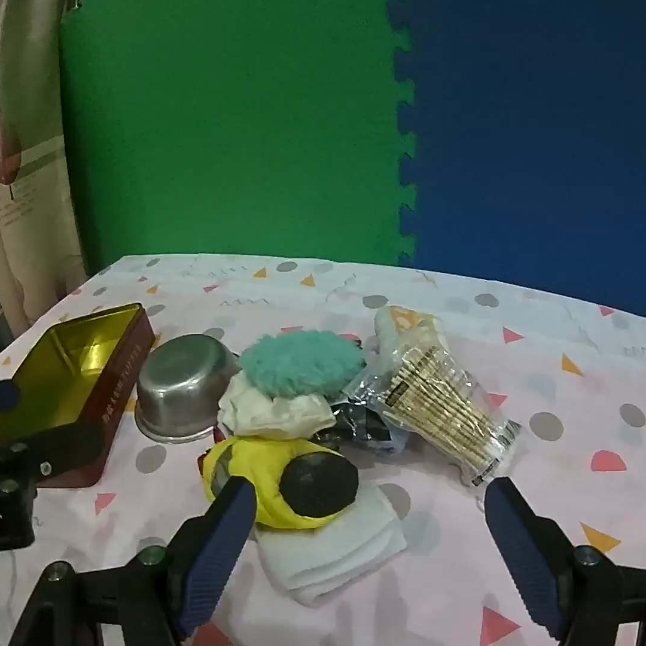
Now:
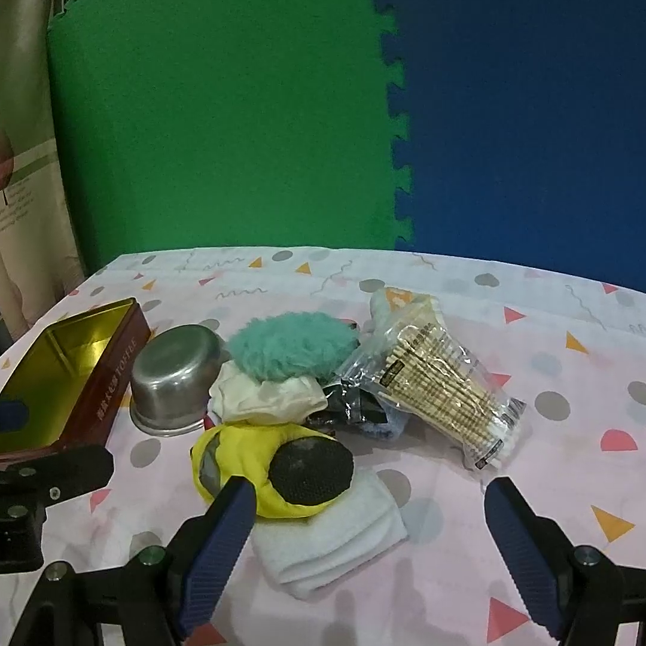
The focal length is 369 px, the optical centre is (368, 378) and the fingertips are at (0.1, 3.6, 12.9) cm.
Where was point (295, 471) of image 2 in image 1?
[304, 484]
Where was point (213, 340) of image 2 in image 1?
[220, 351]
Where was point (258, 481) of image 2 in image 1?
[269, 492]
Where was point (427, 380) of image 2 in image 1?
[430, 401]
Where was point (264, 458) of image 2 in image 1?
[275, 471]
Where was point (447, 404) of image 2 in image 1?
[448, 425]
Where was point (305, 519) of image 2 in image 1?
[312, 530]
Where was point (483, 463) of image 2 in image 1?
[479, 481]
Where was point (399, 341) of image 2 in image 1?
[404, 363]
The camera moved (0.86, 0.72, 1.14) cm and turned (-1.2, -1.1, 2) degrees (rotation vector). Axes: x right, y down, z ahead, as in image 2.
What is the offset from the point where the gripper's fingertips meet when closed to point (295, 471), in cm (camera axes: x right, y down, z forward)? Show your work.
Same point in image 1: (304, 484)
Lens distortion: small
Without the rotation = (304, 484) rotated by (1.2, 1.1, -2) degrees = (315, 477)
Shift in x = 315 − 295 = 20 px
Pixels from centre = 315 − 368 = -53 px
Depth = (focal length × move right − pixels from centre × move ahead) / shift = (369 × 0.86 − (-53) × 1.14) / 20 = (317.34 − (-60.42)) / 20 = 377.76 / 20 = 18.9 cm
Right of the camera ≈ -3.9 cm
Down from the camera ≈ 4.9 cm
Offset = (right, down, depth) − fingertips = (-3.9, 4.9, 18.9) − (0.1, 3.6, 12.9) = (-4.0, 1.3, 6.0) cm
Between the fingers? no
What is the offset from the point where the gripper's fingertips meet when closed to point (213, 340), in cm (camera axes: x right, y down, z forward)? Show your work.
Same point in image 1: (220, 351)
Lens distortion: too large to triangulate
Estimated depth ≈ 31.2 cm
Right of the camera ≈ -14.1 cm
Down from the camera ≈ -3.4 cm
Offset = (right, down, depth) − fingertips = (-14.1, -3.4, 31.2) − (0.1, 3.6, 12.9) = (-14.2, -7.0, 18.3) cm
Between the fingers? no
